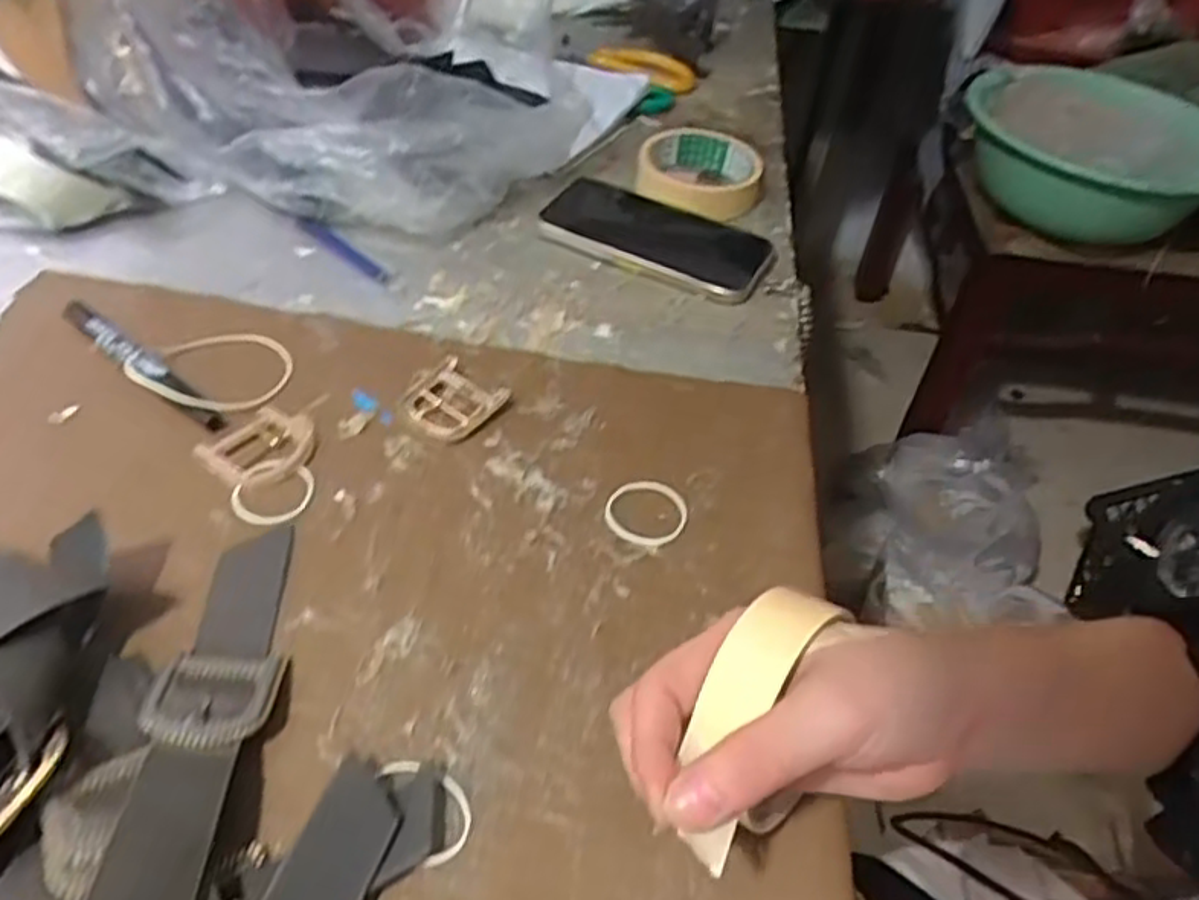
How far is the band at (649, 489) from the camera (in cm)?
44.9
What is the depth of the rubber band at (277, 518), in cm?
44.1
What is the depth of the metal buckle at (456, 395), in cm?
49.1
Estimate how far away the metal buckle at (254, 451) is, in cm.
46.0
